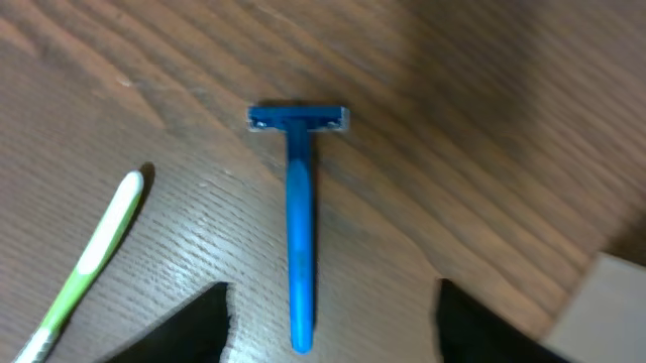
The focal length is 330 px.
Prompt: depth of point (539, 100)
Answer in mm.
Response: About 155 mm.

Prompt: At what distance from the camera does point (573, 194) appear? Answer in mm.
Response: About 161 mm.

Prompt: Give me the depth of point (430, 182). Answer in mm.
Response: About 157 mm.

